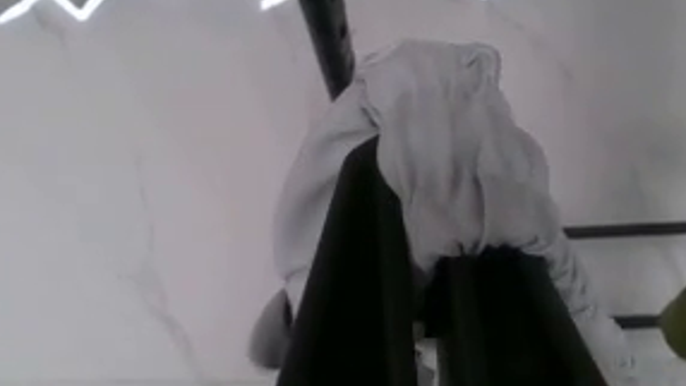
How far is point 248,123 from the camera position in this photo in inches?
54.72

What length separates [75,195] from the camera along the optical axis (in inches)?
53.87

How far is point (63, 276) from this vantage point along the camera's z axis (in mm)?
1298

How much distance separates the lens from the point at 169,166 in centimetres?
137.1

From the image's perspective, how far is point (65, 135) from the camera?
4.681 feet

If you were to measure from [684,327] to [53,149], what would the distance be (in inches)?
43.41

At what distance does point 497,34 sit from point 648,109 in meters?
0.289

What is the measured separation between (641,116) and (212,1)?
823mm

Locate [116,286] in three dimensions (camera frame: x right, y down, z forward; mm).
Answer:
(-372, 154, 1281)

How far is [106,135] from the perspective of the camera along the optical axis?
1.416m

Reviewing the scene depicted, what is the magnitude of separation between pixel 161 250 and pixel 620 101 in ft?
2.660

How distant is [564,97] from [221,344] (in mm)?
704

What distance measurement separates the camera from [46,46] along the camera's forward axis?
4.984 ft

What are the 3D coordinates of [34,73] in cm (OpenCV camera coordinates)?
(-59.5, -23.2, 149.4)

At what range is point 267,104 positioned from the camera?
4.601ft

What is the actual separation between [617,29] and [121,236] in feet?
3.072

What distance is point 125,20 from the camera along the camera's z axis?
1.521 metres

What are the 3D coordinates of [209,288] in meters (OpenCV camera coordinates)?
(-0.215, 0.155, 1.261)
